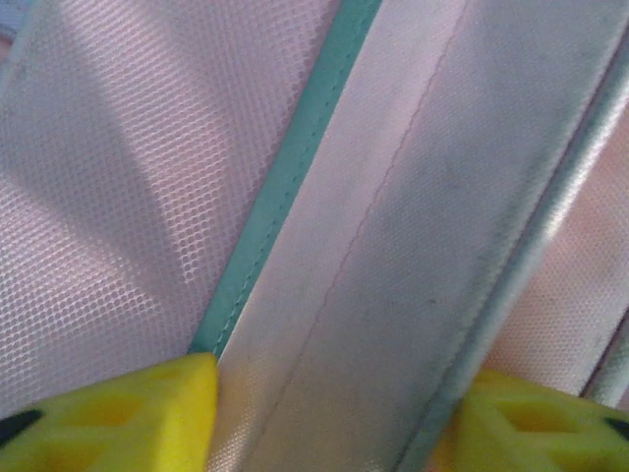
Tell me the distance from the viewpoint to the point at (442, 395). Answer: From the viewpoint of this photo, the point at (442, 395) is 0.073 metres away.
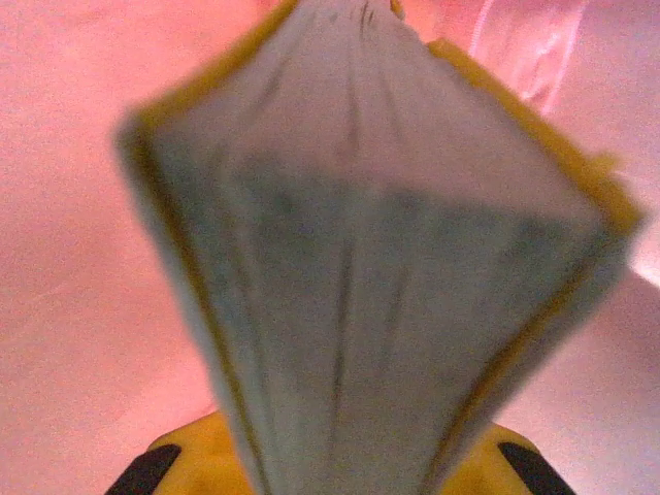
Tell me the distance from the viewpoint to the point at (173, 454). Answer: From the viewpoint of this photo, the point at (173, 454) is 0.061 metres away.
